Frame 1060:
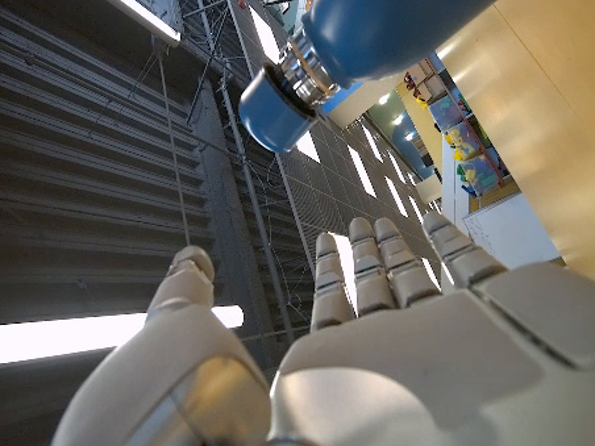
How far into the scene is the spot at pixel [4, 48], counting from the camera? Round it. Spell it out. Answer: eight feet
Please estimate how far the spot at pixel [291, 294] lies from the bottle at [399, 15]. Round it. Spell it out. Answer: twelve feet
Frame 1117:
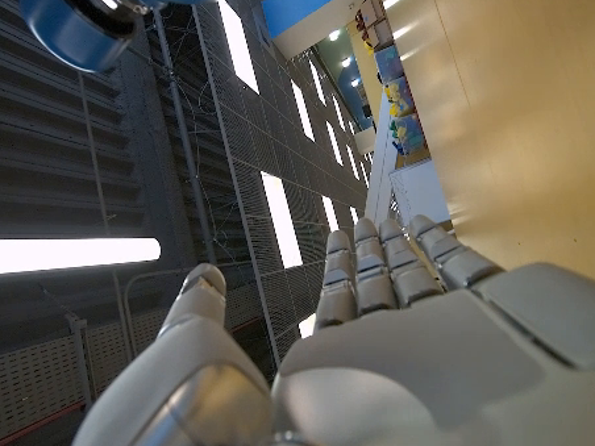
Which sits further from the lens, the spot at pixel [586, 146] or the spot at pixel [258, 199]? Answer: the spot at pixel [258, 199]
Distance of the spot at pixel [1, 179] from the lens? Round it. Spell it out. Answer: seven feet
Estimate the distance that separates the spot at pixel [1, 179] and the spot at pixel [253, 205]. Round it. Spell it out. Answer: seven feet
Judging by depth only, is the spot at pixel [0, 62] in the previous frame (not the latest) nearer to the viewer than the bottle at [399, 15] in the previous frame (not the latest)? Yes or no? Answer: no
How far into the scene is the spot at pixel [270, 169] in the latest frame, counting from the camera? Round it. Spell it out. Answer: thirteen feet
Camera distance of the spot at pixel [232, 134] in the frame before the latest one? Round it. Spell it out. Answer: fifteen feet
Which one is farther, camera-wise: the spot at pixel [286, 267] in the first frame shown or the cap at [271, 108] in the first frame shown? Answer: the spot at pixel [286, 267] in the first frame shown
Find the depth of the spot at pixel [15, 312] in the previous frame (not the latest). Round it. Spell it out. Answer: seven feet
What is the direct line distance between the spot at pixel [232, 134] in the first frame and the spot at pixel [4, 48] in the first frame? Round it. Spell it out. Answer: eight feet
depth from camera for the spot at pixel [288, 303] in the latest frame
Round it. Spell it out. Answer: twelve feet
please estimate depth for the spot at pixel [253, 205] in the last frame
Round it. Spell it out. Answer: eleven feet
